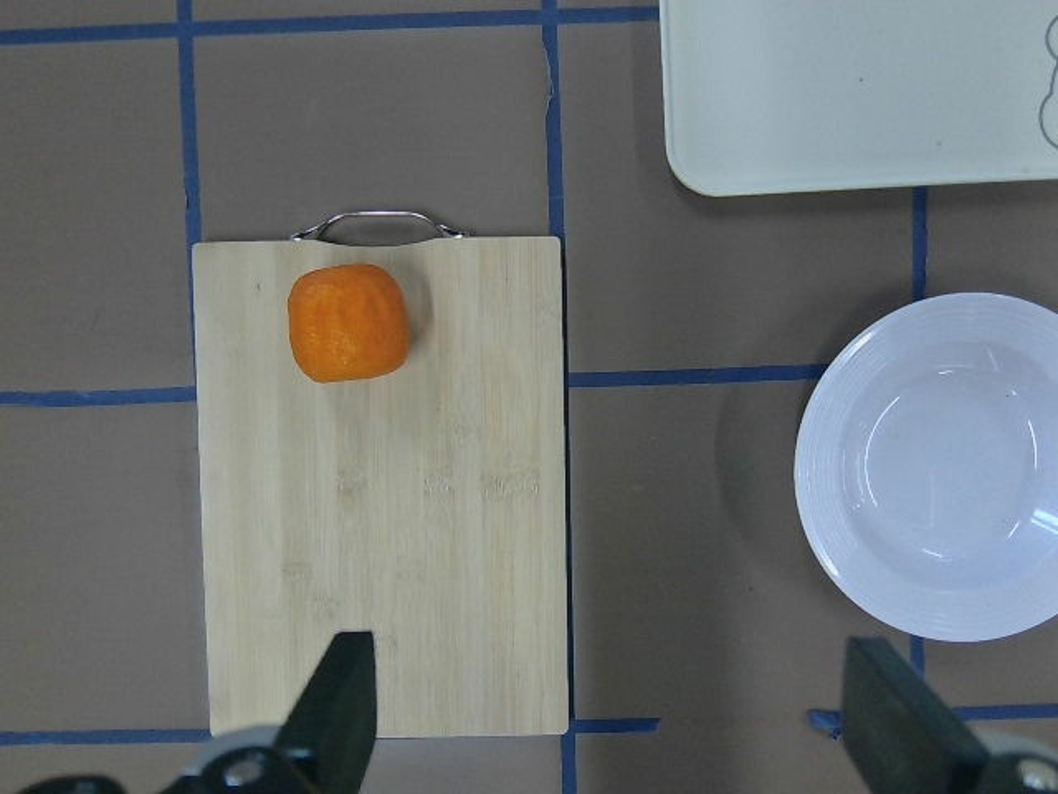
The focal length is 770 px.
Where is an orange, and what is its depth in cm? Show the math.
Pixel: (347, 325)
Endpoints: (290, 327), (408, 317)
Span in the image = √((408 − 290)² + (327 − 317)²) = 118 px
Actual span ≈ 6.8 cm
Depth = focal length × actual span / span in the image = 770 × 6.8 / 118 = 44.4 cm
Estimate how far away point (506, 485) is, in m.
0.508
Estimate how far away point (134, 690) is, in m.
0.529
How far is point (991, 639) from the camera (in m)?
0.494
